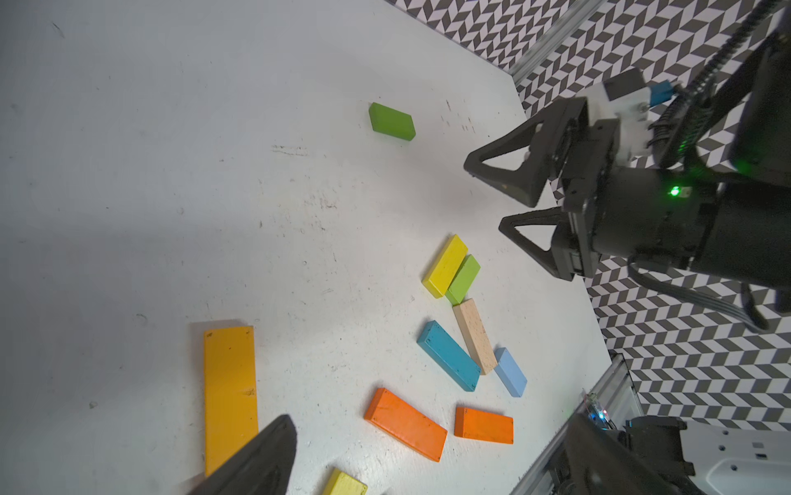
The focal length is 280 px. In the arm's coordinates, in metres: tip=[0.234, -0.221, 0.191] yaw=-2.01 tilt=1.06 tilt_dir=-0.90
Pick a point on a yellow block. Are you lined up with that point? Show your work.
Yellow block: pixel (229, 346)
Going straight down, the gripper lands at: (282, 409)
Error right in the picture ≈ -0.046 m
Error up in the picture ≈ 0.038 m
Picture right, in the arm's axes = (cos(yaw), sin(yaw)) = (cos(-2.01), sin(-2.01)) = (-0.425, -0.905)
Picture up, in the arm's axes = (-sin(yaw), cos(yaw)) = (0.905, -0.425)
Move = error right × picture right + error up × picture up = -0.046 × (-0.425, -0.905) + 0.038 × (0.905, -0.425) = (0.054, 0.025) m
New position = tip + move = (0.234, -0.221) + (0.054, 0.025) = (0.288, -0.196) m
Length of the move = √(0.054² + 0.025²) = 0.060 m
Lined up (within 0.02 m)? 0.060 ≥ 0.02, so no
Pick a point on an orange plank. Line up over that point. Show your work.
Orange plank: pixel (402, 421)
Going straight down, the gripper lands at: (282, 409)
Error right in the picture ≈ 0.108 m
Error up in the picture ≈ -0.011 m
Picture right, in the arm's axes = (cos(yaw), sin(yaw)) = (cos(-2.01), sin(-2.01)) = (-0.425, -0.905)
Picture up, in the arm's axes = (-sin(yaw), cos(yaw)) = (0.905, -0.425)
Move = error right × picture right + error up × picture up = 0.108 × (-0.425, -0.905) + (-0.011) × (0.905, -0.425) = (-0.056, -0.093) m
New position = tip + move = (0.234, -0.221) + (-0.056, -0.093) = (0.178, -0.314) m
Length of the move = √((-0.056)² + (-0.093)²) = 0.109 m
Already lined up (within 0.02 m)? 0.109 ≥ 0.02, so no
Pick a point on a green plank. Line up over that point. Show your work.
Green plank: pixel (468, 270)
Going straight down, the gripper lands at: (282, 409)
Error right in the picture ≈ 0.213 m
Error up in the picture ≈ 0.161 m
Picture right, in the arm's axes = (cos(yaw), sin(yaw)) = (cos(-2.01), sin(-2.01)) = (-0.425, -0.905)
Picture up, in the arm's axes = (-sin(yaw), cos(yaw)) = (0.905, -0.425)
Move = error right × picture right + error up × picture up = 0.213 × (-0.425, -0.905) + 0.161 × (0.905, -0.425) = (0.055, -0.261) m
New position = tip + move = (0.234, -0.221) + (0.055, -0.261) = (0.289, -0.482) m
Length of the move = √(0.055² + (-0.261)²) = 0.267 m
Already lined up (within 0.02 m)? 0.267 ≥ 0.02, so no
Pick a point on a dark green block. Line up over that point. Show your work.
Dark green block: pixel (391, 122)
Going straight down, the gripper lands at: (282, 409)
Error right in the picture ≈ 0.070 m
Error up in the picture ≈ 0.320 m
Picture right, in the arm's axes = (cos(yaw), sin(yaw)) = (cos(-2.01), sin(-2.01)) = (-0.425, -0.905)
Picture up, in the arm's axes = (-sin(yaw), cos(yaw)) = (0.905, -0.425)
Move = error right × picture right + error up × picture up = 0.070 × (-0.425, -0.905) + 0.320 × (0.905, -0.425) = (0.260, -0.199) m
New position = tip + move = (0.234, -0.221) + (0.260, -0.199) = (0.494, -0.420) m
Length of the move = √(0.260² + (-0.199)²) = 0.327 m
Already lined up (within 0.02 m)? 0.327 ≥ 0.02, so no
